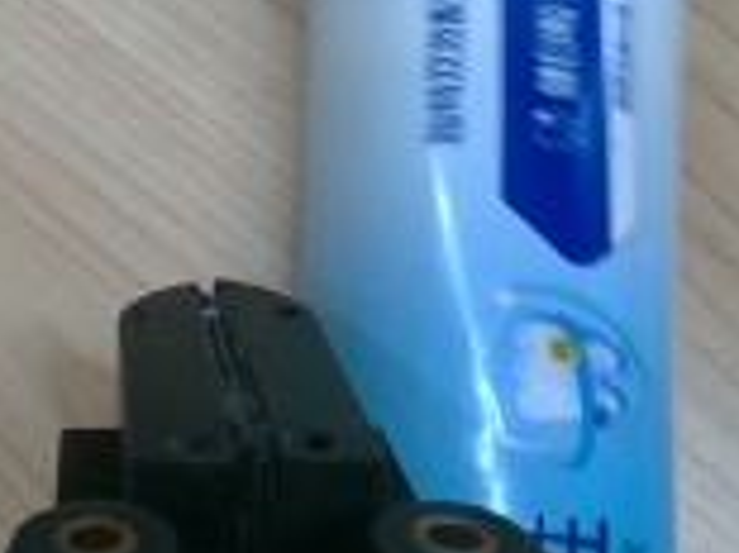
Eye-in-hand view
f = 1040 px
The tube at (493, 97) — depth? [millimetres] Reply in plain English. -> Approximately 122 mm.
